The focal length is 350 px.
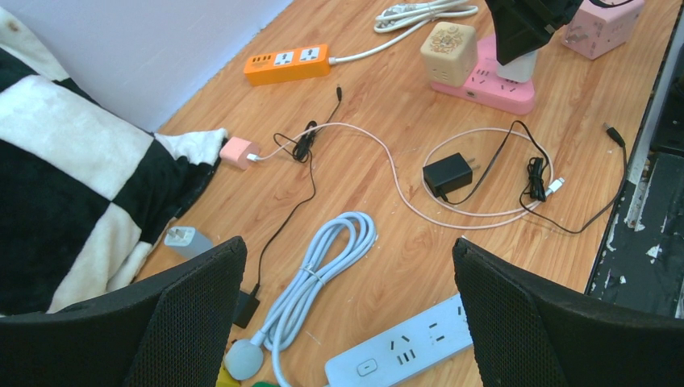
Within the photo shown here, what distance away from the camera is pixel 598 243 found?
348 mm

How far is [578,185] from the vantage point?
1.269 ft

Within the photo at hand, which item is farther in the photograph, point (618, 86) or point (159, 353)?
point (618, 86)

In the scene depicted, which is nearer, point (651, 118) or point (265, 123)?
point (651, 118)

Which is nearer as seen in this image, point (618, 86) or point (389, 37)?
point (618, 86)

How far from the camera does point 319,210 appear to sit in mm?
458

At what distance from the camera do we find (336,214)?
1.470 feet

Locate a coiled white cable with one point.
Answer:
(319, 269)

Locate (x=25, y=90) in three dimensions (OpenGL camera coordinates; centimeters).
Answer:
(-37.7, 12.4, -40.2)

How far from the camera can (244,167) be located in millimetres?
531

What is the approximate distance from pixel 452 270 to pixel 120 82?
62.3 centimetres

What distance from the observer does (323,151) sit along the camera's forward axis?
516 millimetres

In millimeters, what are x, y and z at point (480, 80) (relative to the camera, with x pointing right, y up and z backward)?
(179, 158, -469)

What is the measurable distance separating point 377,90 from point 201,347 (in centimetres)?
51.2

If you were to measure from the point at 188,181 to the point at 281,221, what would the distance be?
0.175 meters

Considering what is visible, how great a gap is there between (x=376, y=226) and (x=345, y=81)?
0.290 m

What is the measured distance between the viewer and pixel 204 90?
0.689m

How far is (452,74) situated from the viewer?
466 mm

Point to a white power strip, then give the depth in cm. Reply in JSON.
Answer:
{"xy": [403, 351], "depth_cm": 31.3}
